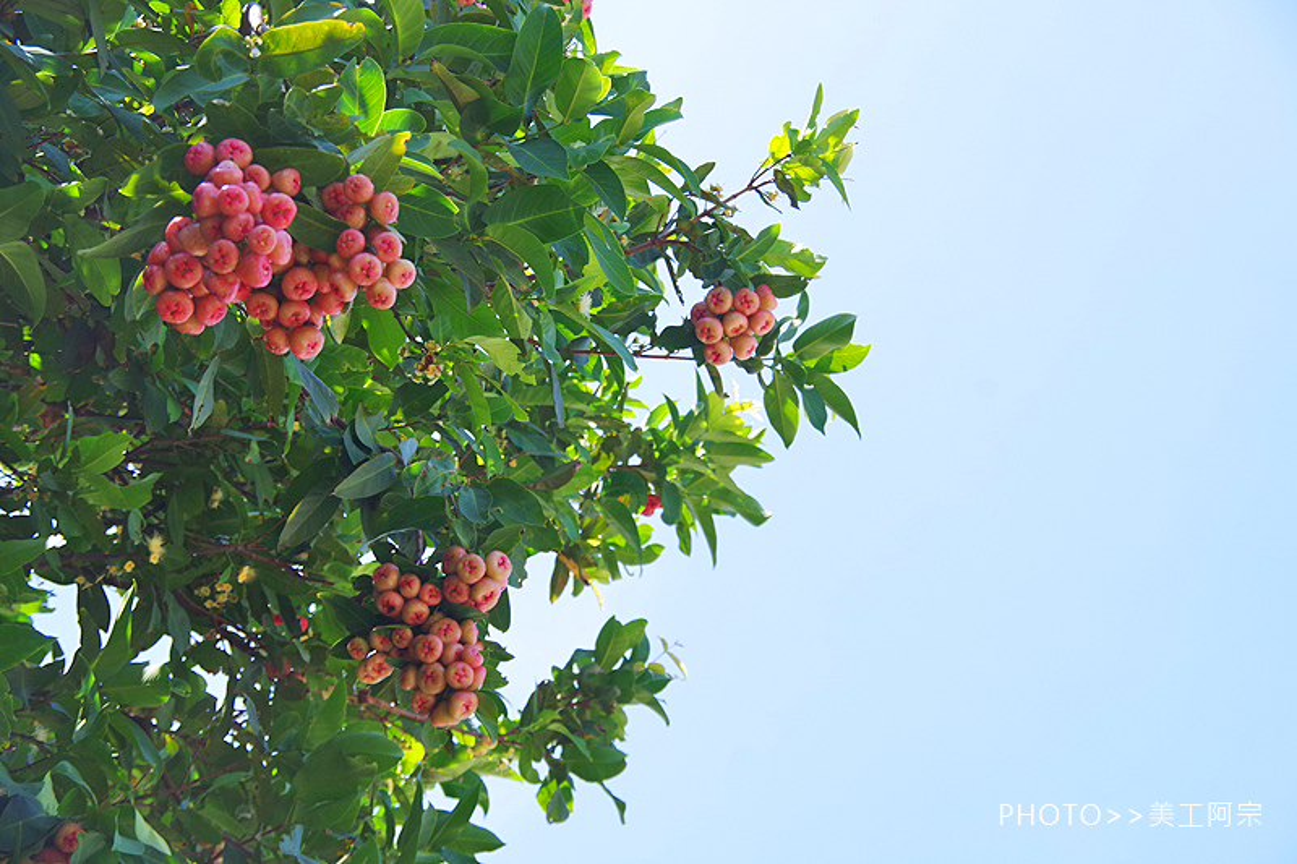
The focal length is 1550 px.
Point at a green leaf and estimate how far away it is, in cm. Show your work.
Position in the image: (307, 46)
Endpoints: (256, 60), (363, 29)
Span in pixels = √((363 - 256)² + (60 - 29)²) = 111 px
Actual span ≈ 10.9 cm
Distance from the camera = focal length × actual span / span in pixels = 1550 × 10.9 / 111 = 152.2 cm
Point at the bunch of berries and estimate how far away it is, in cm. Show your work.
Position in the image: (269, 255)
Endpoints: (156, 245), (412, 265)
Span in pixels = √((412 - 156)² + (265 - 245)²) = 257 px
Actual span ≈ 25.2 cm
Distance from the camera = focal length × actual span / span in pixels = 1550 × 25.2 / 257 = 152.0 cm
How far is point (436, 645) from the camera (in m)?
1.98
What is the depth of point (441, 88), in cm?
169.6
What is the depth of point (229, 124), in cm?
151.2
